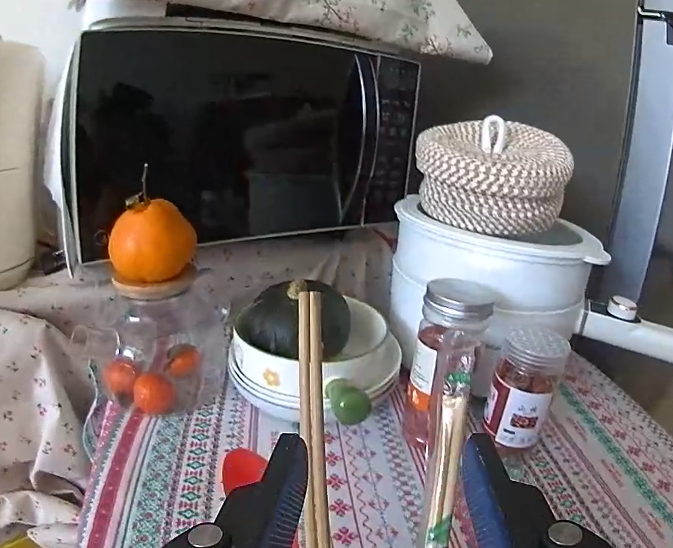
Prompt: Report the depth value at the spot at (282, 489). A rough figure will do. Reply in plain English.
Response: I'd estimate 89 millimetres.

Prompt: Between the spot at (576, 545) and the spot at (182, 257), which is further from where the shot was taken? Reply in plain English.
Response: The spot at (182, 257), by depth.

Prompt: Depth-wise, the spot at (266, 519) or the spot at (15, 364): which comes first? Reply in plain English.
Response: Should be the spot at (266, 519).

Prompt: between the spot at (215, 269) and the spot at (365, 313) which is further from camera
Reply in plain English.
Response: I'd go with the spot at (215, 269).

